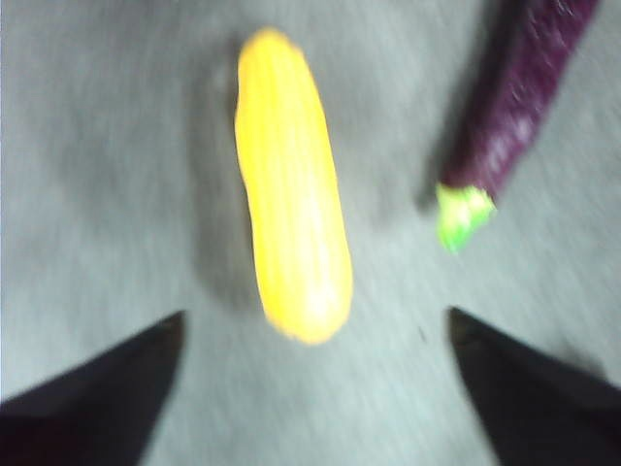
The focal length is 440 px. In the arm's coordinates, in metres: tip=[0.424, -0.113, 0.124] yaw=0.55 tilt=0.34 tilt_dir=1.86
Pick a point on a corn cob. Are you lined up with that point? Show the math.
Corn cob: at (292, 248)
Spot straight below the gripper: (306, 293)
Error right in the picture ≈ -0.005 m
Error up in the picture ≈ 0.020 m
Picture right, in the arm's axes = (cos(yaw), sin(yaw)) = (cos(0.55), sin(0.55)) = (0.853, 0.523)
Picture up, in the arm's axes = (-sin(yaw), cos(yaw)) = (-0.523, 0.853)
Move = error right × picture right + error up × picture up = -0.005 × (0.853, 0.523) + 0.020 × (-0.523, 0.853) = (-0.015, 0.014) m
Target = tip + move = (0.424, -0.113) + (-0.015, 0.014) = (0.409, -0.099) m
Length of the move = √((-0.015)² + 0.014²) = 0.021 m
Lined up (within 0.02 m)? 0.021 ≥ 0.02, so no
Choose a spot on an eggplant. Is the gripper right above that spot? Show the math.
Eggplant: at (519, 102)
Spot straight below the gripper: (306, 293)
Error right in the picture ≈ 0.104 m
Error up in the picture ≈ 0.086 m
Picture right, in the arm's axes = (cos(yaw), sin(yaw)) = (cos(0.55), sin(0.55)) = (0.853, 0.523)
Picture up, in the arm's axes = (-sin(yaw), cos(yaw)) = (-0.523, 0.853)
Move = error right × picture right + error up × picture up = 0.104 × (0.853, 0.523) + 0.086 × (-0.523, 0.853) = (0.044, 0.128) m
Target = tip + move = (0.424, -0.113) + (0.044, 0.128) = (0.468, 0.015) m
Length of the move = √(0.044² + 0.128²) = 0.135 m
Lined up (within 0.02 m)? 0.135 ≥ 0.02, so no
